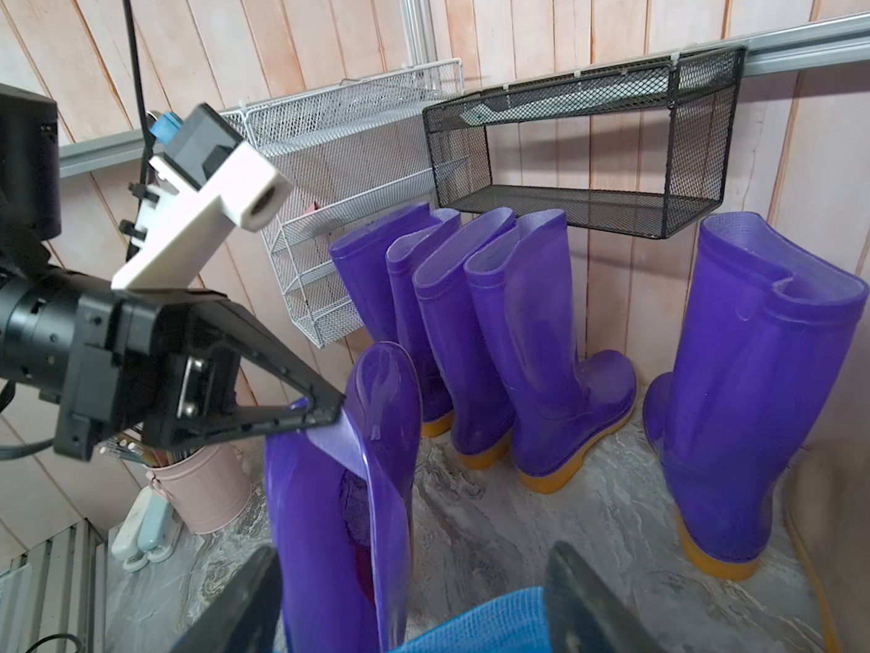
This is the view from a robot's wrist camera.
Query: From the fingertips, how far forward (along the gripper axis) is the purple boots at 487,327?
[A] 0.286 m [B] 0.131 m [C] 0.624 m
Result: A
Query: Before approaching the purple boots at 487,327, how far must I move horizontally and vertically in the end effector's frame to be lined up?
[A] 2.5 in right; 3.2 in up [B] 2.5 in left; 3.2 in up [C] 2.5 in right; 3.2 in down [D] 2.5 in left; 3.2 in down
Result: C
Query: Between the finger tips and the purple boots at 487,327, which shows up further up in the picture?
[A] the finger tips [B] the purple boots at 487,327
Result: B
